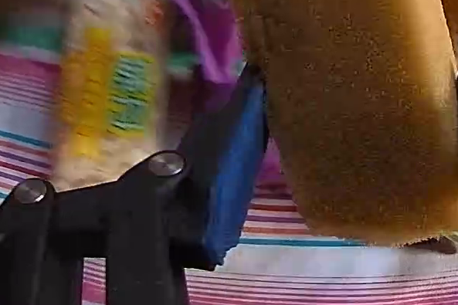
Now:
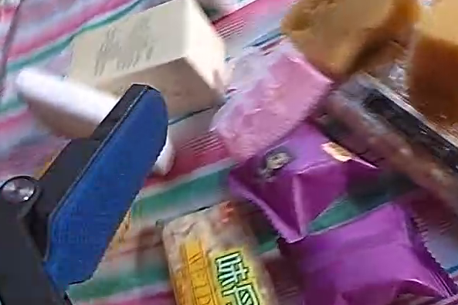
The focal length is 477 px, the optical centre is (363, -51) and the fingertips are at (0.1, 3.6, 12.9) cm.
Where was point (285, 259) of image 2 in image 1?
[195, 91]
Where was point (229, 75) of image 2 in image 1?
out of view
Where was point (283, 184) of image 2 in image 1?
[228, 15]
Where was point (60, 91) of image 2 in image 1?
out of view
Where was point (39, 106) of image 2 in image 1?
out of view
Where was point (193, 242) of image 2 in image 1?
[103, 27]
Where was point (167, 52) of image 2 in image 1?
out of view
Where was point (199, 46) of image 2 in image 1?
out of view
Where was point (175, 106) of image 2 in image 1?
out of view
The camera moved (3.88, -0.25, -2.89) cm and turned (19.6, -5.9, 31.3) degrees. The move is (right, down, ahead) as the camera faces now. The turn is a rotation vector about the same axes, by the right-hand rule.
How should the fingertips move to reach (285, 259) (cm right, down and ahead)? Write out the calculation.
Match in image 1: (195, 91)
Lens distortion: too large to triangulate
Depth by eye ≈ 20.1 cm
Right of the camera ≈ -3.9 cm
Down from the camera ≈ 15.6 cm
Offset = (right, down, depth) − fingertips = (-3.9, 15.6, 20.1) − (0.1, 3.6, 12.9) = (-4.0, 12.0, 7.2) cm
Would the fingertips close on that exact spot? no
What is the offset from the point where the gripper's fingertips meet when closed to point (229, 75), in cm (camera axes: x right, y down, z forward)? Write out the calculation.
Match in image 1: out of view, so can't triangulate
Depth by eye ≈ 27.0 cm
Right of the camera ≈ -8.0 cm
Down from the camera ≈ 7.5 cm
Offset = (right, down, depth) − fingertips = (-8.0, 7.5, 27.0) − (0.1, 3.6, 12.9) = (-8.1, 3.9, 14.1) cm
Would the fingertips close on that exact spot? no
